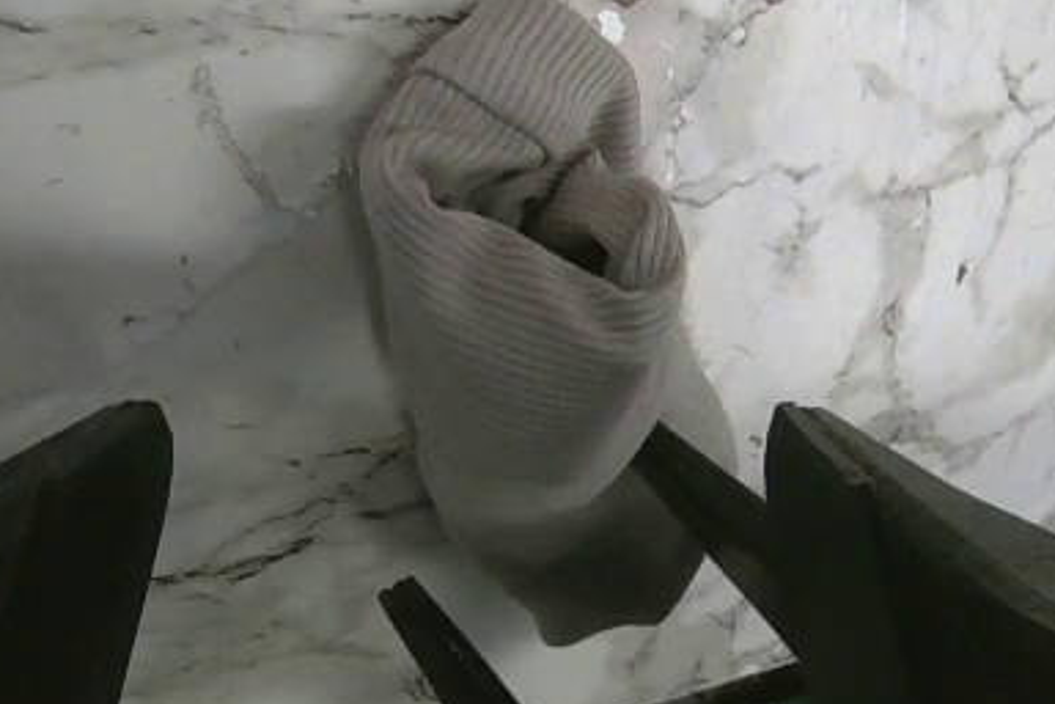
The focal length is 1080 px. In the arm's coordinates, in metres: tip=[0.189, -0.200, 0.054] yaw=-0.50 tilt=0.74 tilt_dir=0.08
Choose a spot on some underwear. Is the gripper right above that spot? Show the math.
Underwear: pixel (531, 364)
Where the gripper would land: (310, 305)
Error right in the image ≈ 0.011 m
Error up in the image ≈ 0.007 m (as if seen from straight overhead; perspective puts the point's pixel below the landing spot)
Image right, in the arm's axes = (cos(yaw), sin(yaw)) = (cos(-0.50), sin(-0.50)) = (0.878, -0.479)
Image up, in the arm's axes = (-sin(yaw), cos(yaw)) = (0.479, 0.878)
Move = error right · image right + error up · image up = 0.011 · (0.878, -0.479) + 0.007 · (0.479, 0.878) = (0.013, 0.001) m
Goal = tip + move = (0.189, -0.200) + (0.013, 0.001) = (0.202, -0.199) m
Length of the move = √(0.013² + 0.001²) = 0.013 m
Lined up (within 0.02 m)? 0.013 < 0.02, so yes
